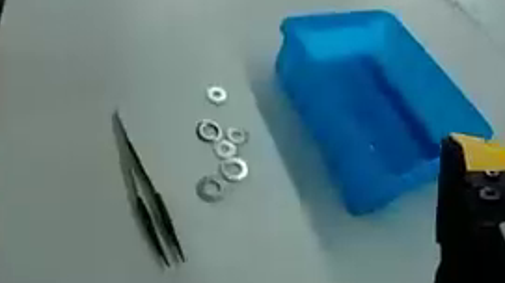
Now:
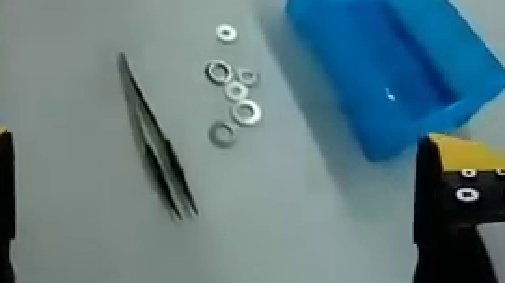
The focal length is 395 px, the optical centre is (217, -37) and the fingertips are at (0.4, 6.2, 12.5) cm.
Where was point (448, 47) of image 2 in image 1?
[433, 104]
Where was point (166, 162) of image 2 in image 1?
[156, 213]
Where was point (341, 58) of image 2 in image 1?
[327, 118]
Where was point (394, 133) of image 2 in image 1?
[378, 187]
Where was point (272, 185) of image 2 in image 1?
[258, 236]
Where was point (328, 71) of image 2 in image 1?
[316, 130]
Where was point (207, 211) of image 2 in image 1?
[195, 259]
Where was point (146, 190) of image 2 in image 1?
[136, 240]
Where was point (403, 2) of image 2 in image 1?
[390, 62]
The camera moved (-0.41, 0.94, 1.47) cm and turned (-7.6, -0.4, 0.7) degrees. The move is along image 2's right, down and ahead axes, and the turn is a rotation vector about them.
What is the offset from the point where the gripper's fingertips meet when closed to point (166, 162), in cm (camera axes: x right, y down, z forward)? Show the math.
Same point in image 1: (156, 213)
Lens distortion: too large to triangulate
Depth by eye ≈ 20.9 cm
Right of the camera ≈ -3.0 cm
Down from the camera ≈ 11.6 cm
Offset = (right, down, depth) − fingertips = (-3.0, 11.6, 20.9) − (0.4, 6.2, 12.5) = (-3.4, 5.4, 8.4) cm
Between the fingers? no
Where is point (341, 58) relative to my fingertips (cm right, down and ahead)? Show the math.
Same point in image 1: (327, 118)
Lens distortion: too large to triangulate
Depth by eye ≈ 25.5 cm
Right of the camera ≈ 8.5 cm
Down from the camera ≈ 6.5 cm
Offset = (right, down, depth) − fingertips = (8.5, 6.5, 25.5) − (0.4, 6.2, 12.5) = (8.1, 0.3, 13.0) cm
Between the fingers? no
